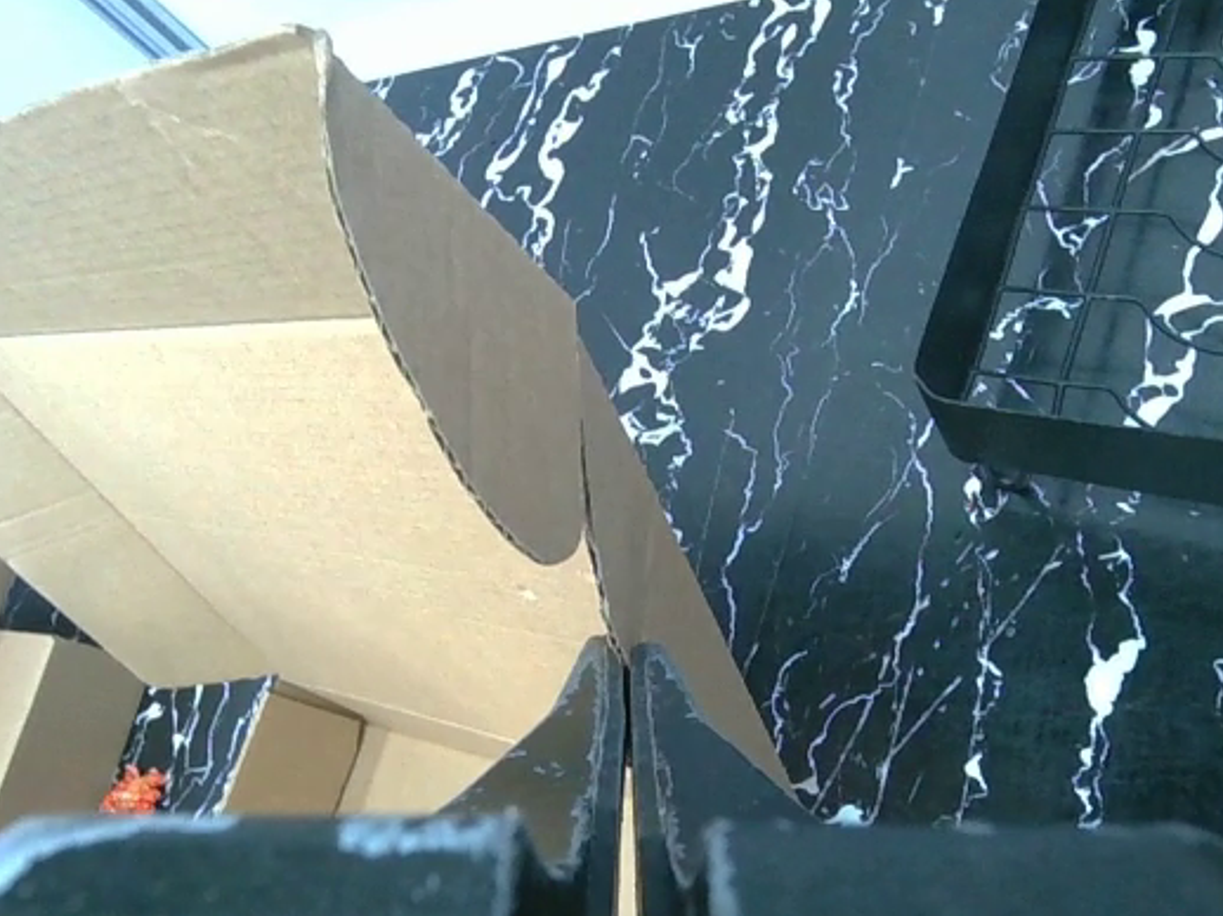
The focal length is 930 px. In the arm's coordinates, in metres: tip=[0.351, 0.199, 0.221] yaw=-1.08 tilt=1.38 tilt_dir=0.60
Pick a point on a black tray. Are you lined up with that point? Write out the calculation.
Black tray: pixel (1143, 93)
Going straight down, the gripper lands at: (937, 845)
Gap right in the image ≈ 0.131 m
Gap up in the image ≈ 0.281 m
Image right, in the arm's axes = (cos(yaw), sin(yaw)) = (cos(-1.08), sin(-1.08)) = (0.471, -0.882)
Image up, in the arm's axes = (-sin(yaw), cos(yaw)) = (0.882, 0.471)
Move = gap right × image right + gap up × image up = 0.131 × (0.471, -0.882) + 0.281 × (0.882, 0.471) = (0.310, 0.017) m
Goal = tip + move = (0.351, 0.199) + (0.310, 0.017) = (0.661, 0.216) m
Length of the move = √(0.310² + 0.017²) = 0.310 m
Lined up (within 0.02 m)? 0.310 ≥ 0.02, so no
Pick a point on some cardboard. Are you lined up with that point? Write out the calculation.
Cardboard: pixel (258, 395)
Going straight down, the gripper lands at: (937, 845)
Gap right in the image ≈ -0.094 m
Gap up in the image ≈ 0.081 m
Image right, in the arm's axes = (cos(yaw), sin(yaw)) = (cos(-1.08), sin(-1.08)) = (0.471, -0.882)
Image up, in the arm's axes = (-sin(yaw), cos(yaw)) = (0.882, 0.471)
Move = gap right × image right + gap up × image up = -0.094 × (0.471, -0.882) + 0.081 × (0.882, 0.471) = (0.027, 0.121) m
Goal = tip + move = (0.351, 0.199) + (0.027, 0.121) = (0.378, 0.320) m
Length of the move = √(0.027² + 0.121²) = 0.124 m
Lined up (within 0.02 m)? 0.124 ≥ 0.02, so no
